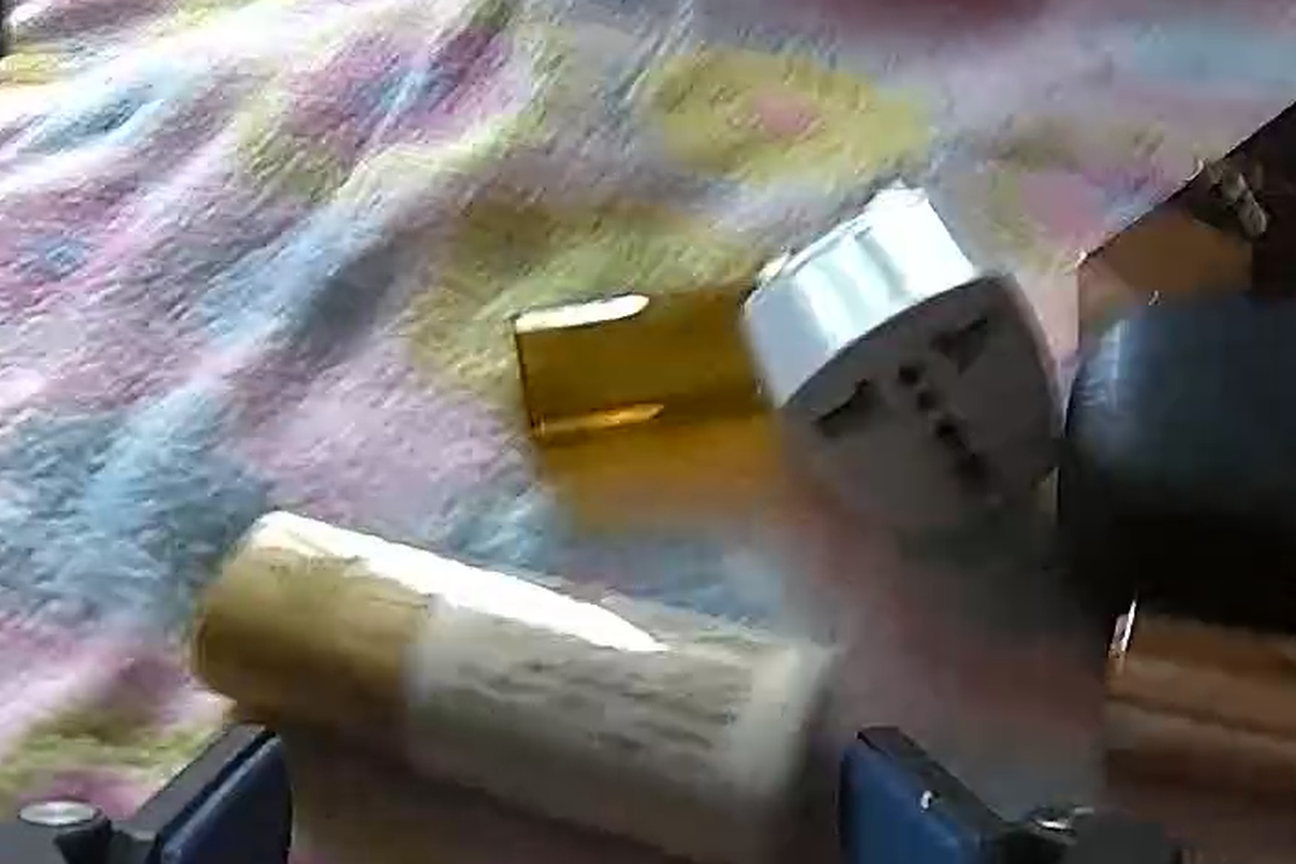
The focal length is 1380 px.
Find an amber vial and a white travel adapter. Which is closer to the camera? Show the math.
Amber vial: at (640, 379), depth ≈ 21.1 cm
White travel adapter: at (903, 359), depth ≈ 17.2 cm
Depths: 17.2 < 21.1
Answer: white travel adapter
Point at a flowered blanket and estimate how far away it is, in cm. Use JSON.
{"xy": [361, 85], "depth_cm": 28.5}
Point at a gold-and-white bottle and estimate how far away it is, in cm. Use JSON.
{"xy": [526, 703], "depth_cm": 15.9}
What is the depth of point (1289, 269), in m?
0.204
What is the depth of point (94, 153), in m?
0.293
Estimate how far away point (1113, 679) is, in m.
0.151
